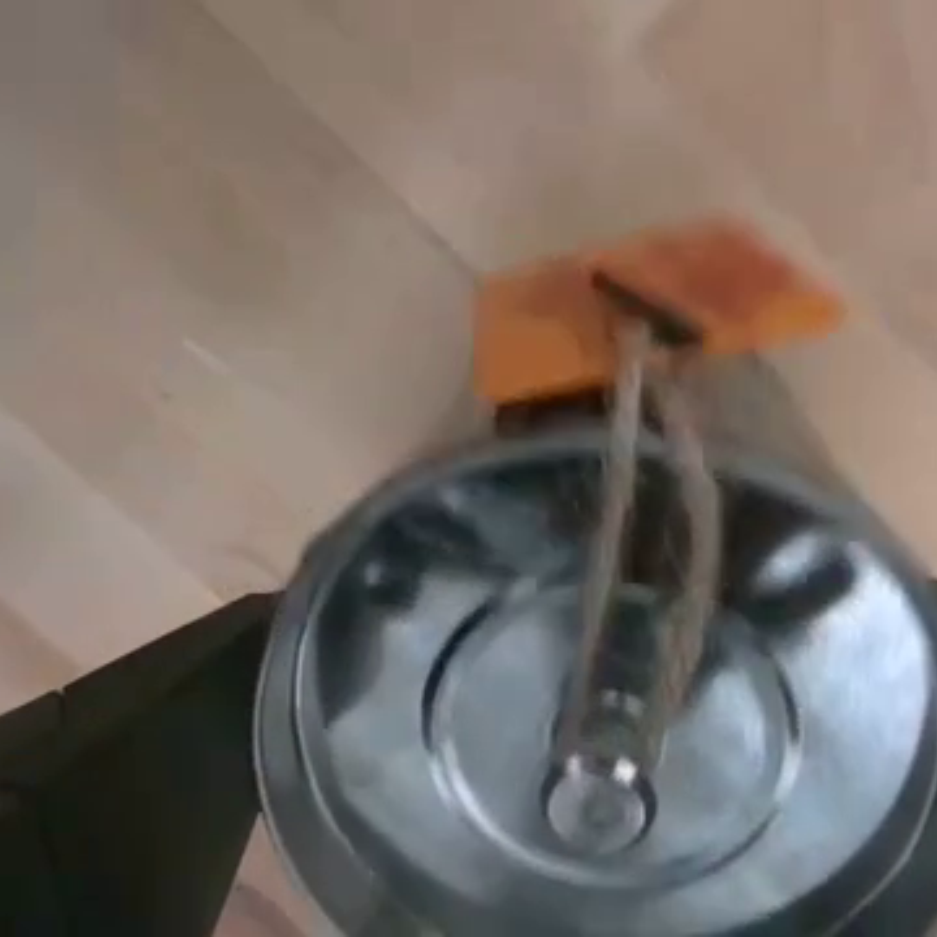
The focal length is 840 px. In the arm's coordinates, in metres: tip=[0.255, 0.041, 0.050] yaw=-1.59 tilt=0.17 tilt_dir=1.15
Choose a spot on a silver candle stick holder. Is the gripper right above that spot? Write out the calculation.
Silver candle stick holder: pixel (599, 691)
Going straight down, the gripper lands at: (609, 615)
Offset right in the picture ≈ 0.001 m
Offset up in the picture ≈ 0.001 m
Picture right, in the arm's axes = (cos(yaw), sin(yaw)) = (cos(-1.59), sin(-1.59)) = (-0.019, -1.000)
Picture up, in the arm's axes = (-sin(yaw), cos(yaw)) = (1.000, -0.019)
Move = offset right × picture right + offset up × picture up = 0.001 × (-0.019, -1.000) + 0.001 × (1.000, -0.019) = (0.001, -0.001) m
Target = tip + move = (0.255, 0.041) + (0.001, -0.001) = (0.256, 0.040) m
Length of the move = √(0.001² + (-0.001)²) = 0.001 m
Lined up (within 0.02 m)? 0.001 < 0.02, so yes
